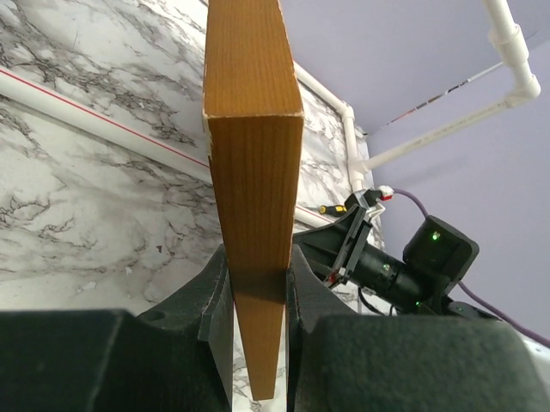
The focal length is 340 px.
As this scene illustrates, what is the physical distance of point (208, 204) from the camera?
473 mm

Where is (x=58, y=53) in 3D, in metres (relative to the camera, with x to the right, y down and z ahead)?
(-0.254, -0.181, 0.384)

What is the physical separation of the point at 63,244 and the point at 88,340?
0.347 metres

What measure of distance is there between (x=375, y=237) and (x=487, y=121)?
0.384 metres

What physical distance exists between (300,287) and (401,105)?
0.958 m

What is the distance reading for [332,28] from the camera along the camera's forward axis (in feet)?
2.366

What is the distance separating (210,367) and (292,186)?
0.147ft

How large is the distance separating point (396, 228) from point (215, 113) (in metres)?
0.872

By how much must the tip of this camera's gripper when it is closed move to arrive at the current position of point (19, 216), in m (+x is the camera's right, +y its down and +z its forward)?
(-0.230, -0.013, 0.156)

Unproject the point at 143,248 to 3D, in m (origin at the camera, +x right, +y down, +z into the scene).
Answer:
(-0.152, 0.044, 0.382)

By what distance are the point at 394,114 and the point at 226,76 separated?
3.251 feet

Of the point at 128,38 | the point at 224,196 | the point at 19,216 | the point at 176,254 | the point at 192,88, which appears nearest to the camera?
the point at 224,196

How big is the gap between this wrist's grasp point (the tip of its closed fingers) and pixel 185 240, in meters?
0.299

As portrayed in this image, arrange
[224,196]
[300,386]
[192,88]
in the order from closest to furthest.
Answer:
[300,386] → [224,196] → [192,88]

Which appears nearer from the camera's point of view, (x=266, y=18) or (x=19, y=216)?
(x=266, y=18)

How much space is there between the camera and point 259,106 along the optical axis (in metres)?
0.067

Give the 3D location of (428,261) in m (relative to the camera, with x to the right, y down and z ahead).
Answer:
(0.180, 0.062, 0.402)

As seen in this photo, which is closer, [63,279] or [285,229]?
[285,229]

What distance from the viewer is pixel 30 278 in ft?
0.969

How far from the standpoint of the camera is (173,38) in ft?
1.750

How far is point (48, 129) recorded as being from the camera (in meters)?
0.348

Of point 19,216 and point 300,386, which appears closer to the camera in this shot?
point 300,386

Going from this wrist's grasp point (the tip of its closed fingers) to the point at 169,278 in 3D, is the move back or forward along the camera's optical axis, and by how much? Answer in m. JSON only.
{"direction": "forward", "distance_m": 0.244}

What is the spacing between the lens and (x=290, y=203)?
87 millimetres

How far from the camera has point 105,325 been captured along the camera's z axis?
1.40 inches

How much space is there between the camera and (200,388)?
67mm

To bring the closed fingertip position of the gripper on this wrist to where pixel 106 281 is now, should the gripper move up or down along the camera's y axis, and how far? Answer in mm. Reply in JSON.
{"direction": "down", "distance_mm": 54}
